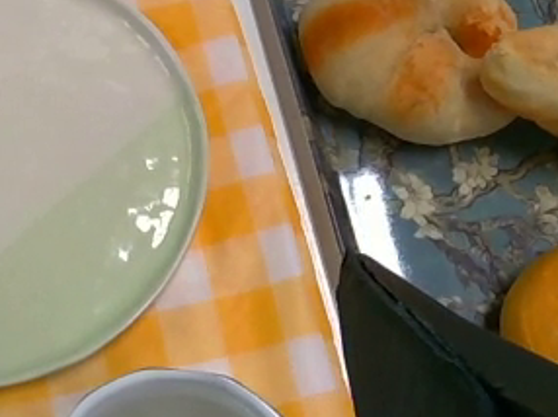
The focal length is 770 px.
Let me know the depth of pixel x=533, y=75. About 32.1 centimetres
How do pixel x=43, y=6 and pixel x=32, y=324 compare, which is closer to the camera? Pixel x=32, y=324
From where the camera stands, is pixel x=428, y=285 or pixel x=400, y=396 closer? Pixel x=400, y=396
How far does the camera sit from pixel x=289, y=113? About 37.3 centimetres
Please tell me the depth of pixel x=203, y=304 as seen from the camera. About 33.6 centimetres
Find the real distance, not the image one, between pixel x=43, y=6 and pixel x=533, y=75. About 22.9 centimetres
